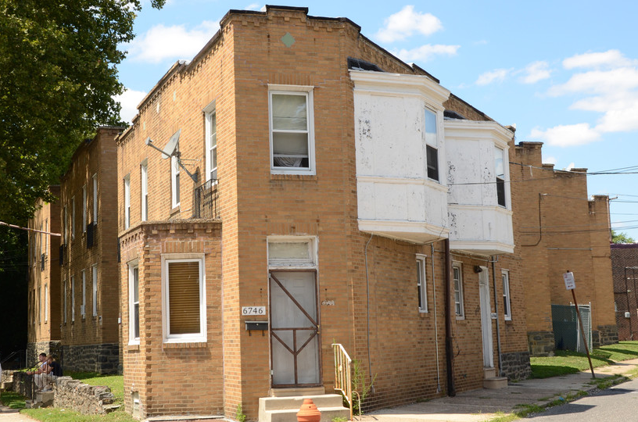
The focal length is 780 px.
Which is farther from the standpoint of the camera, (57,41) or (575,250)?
(575,250)

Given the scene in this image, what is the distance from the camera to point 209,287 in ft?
51.1

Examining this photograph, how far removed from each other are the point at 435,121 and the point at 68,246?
21493 mm

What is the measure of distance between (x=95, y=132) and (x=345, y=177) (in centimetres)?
1750

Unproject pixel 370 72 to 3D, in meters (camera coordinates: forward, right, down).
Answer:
(16.23, 1.07, -2.90)

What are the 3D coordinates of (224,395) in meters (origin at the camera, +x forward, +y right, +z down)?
(15.24, -1.85, 3.60)

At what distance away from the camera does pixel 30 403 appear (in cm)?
2230

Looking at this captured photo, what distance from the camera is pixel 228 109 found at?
1562cm

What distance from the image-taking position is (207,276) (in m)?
15.6

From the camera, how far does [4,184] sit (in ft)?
72.7

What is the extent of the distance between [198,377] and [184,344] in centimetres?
71

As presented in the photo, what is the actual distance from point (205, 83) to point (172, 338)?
221 inches

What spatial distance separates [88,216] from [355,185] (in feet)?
56.0

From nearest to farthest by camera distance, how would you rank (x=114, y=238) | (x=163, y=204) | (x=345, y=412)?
(x=345, y=412) < (x=163, y=204) < (x=114, y=238)

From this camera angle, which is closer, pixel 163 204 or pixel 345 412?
pixel 345 412

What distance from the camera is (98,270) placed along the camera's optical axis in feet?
91.6

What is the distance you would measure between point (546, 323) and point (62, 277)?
21.6 metres

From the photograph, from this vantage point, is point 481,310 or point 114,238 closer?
point 481,310

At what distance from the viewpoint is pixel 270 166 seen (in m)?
15.4

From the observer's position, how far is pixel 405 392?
16673mm

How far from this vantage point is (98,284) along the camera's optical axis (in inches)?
1122

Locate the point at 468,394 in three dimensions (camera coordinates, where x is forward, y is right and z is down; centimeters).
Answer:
(1877, 354, 434)

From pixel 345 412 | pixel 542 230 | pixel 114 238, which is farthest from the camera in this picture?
pixel 542 230
